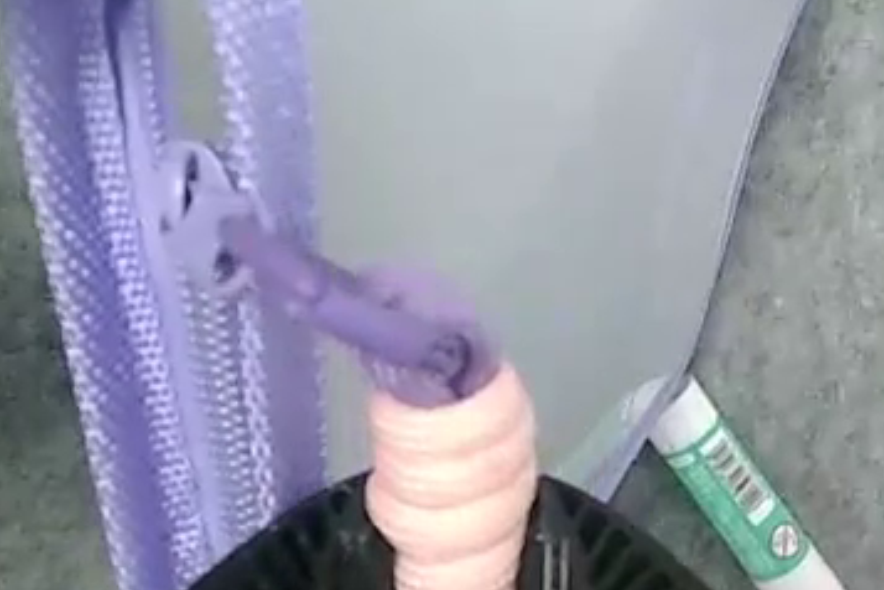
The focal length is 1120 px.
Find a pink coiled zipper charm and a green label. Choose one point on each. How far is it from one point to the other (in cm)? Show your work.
Pink coiled zipper charm: at (449, 440), depth ≈ 11.6 cm
Green label: at (744, 506), depth ≈ 31.8 cm
Difference in the image plane ≈ 8.5 cm
Depth difference = 31.8 - 11.6 = 20.2 cm
Straight-line distance = √(difference in the image plane² + depth difference²) = √(8.5² + 20.2²) = 21.9 cm
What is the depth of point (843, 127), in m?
0.35
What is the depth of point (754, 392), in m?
0.34
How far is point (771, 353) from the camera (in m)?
0.34
